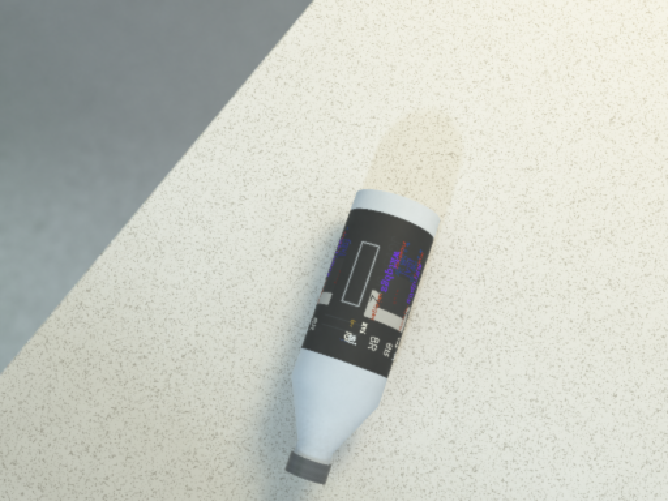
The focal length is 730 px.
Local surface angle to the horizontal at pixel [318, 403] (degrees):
30°
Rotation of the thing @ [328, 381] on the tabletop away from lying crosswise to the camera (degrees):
71°
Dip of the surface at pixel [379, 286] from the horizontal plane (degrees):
9°
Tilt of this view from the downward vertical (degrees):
11°
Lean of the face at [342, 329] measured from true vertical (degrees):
74°
